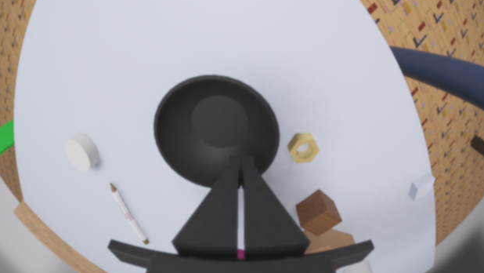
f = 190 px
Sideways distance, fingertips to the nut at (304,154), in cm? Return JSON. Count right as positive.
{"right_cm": 6.1}
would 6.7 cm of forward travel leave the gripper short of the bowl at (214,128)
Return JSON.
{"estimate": false}
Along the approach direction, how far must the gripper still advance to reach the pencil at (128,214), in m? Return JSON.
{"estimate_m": 0.044}
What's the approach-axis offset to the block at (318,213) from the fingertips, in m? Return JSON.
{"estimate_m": 0.014}
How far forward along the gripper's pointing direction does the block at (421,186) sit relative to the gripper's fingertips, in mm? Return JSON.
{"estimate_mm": 24}
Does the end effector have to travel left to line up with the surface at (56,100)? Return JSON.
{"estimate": true}
